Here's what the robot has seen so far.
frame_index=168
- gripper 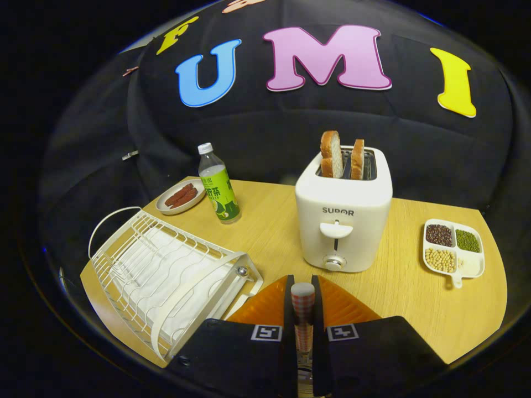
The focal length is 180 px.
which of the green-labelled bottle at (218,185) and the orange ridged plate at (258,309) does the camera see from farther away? the green-labelled bottle
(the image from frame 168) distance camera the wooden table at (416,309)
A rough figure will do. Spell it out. fourteen centimetres
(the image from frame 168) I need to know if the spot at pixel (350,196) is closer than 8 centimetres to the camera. no
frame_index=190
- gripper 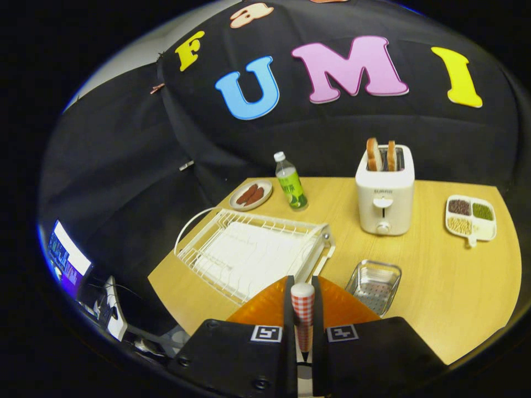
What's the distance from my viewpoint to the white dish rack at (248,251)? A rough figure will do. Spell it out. fifty centimetres
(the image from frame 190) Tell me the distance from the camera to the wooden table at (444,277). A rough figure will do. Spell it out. eighteen centimetres
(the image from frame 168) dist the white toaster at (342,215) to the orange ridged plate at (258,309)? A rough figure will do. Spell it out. fourteen centimetres
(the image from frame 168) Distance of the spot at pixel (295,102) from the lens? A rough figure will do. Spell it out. forty-four centimetres
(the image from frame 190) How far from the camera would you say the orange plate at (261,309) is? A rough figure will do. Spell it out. eight centimetres
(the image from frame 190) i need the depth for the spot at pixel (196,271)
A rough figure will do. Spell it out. fifty centimetres
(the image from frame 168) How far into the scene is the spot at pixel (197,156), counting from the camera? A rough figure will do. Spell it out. seventy-five centimetres
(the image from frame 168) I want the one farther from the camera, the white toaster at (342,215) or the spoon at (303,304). the white toaster
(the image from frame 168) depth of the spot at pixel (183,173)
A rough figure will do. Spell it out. eighty-six centimetres
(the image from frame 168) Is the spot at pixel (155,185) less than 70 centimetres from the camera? no
